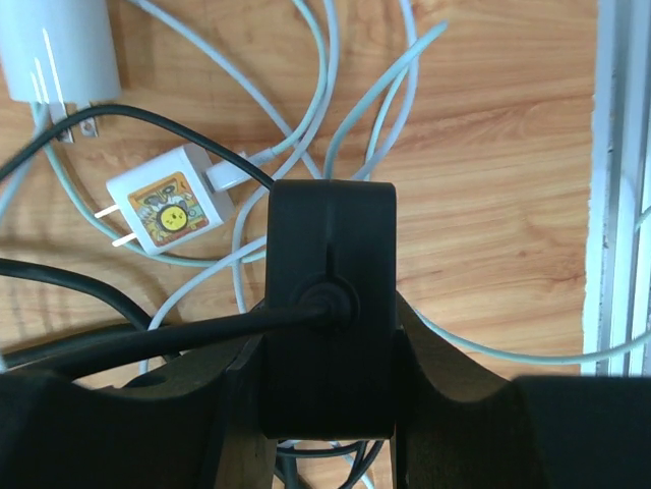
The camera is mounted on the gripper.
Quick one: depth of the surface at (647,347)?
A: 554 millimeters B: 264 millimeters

B

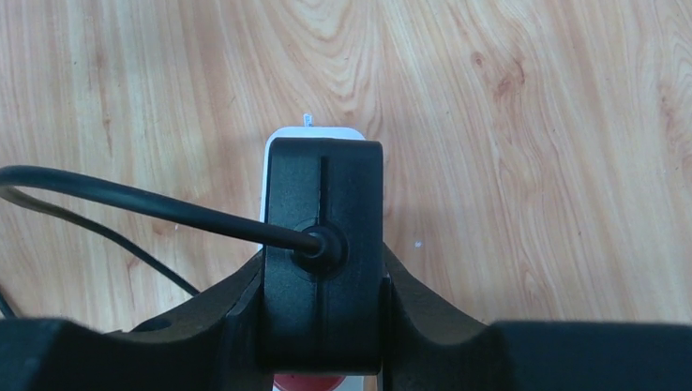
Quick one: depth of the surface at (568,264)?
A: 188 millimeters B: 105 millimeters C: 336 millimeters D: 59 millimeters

A

